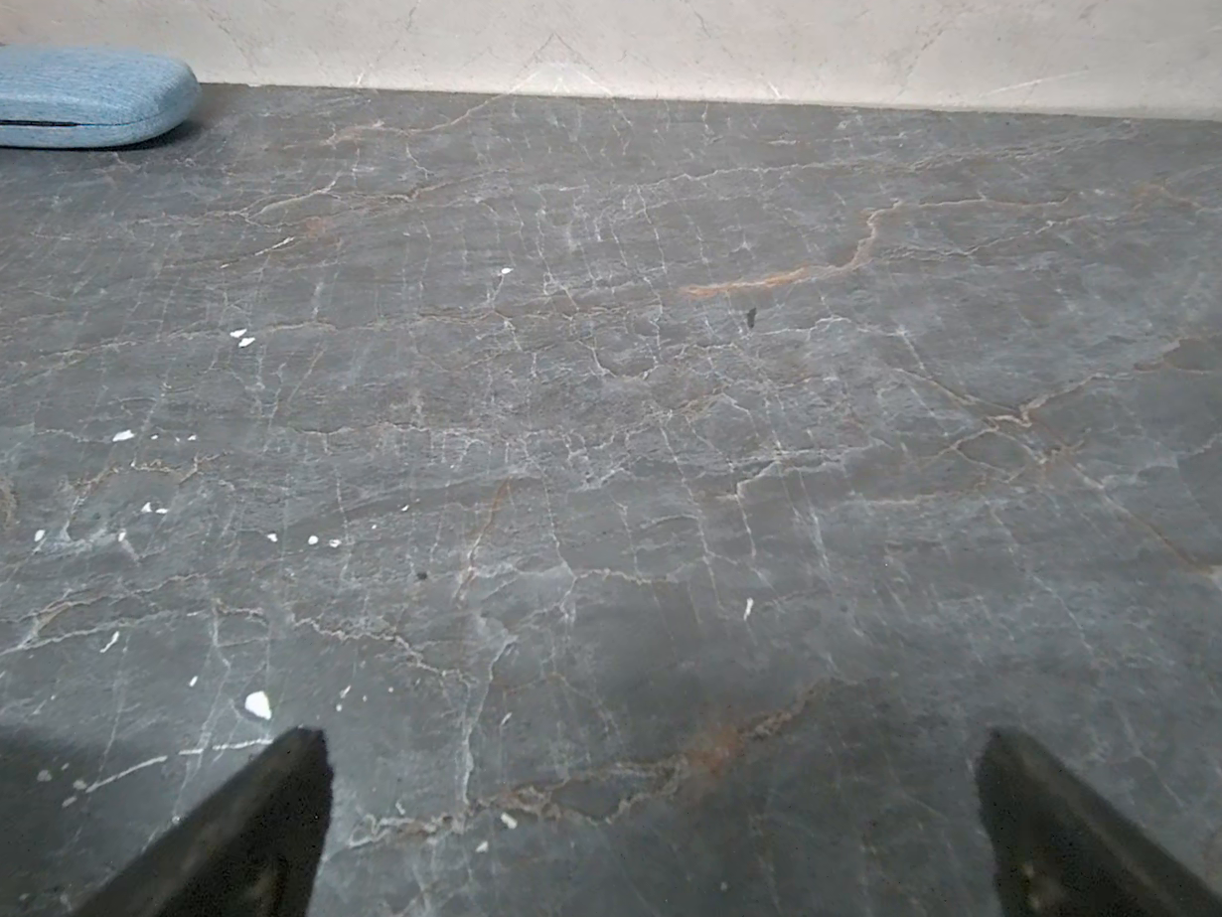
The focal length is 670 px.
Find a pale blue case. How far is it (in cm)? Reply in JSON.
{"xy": [34, 96], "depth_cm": 34.9}
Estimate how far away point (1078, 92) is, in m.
0.401
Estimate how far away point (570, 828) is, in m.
0.158
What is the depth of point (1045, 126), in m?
0.366
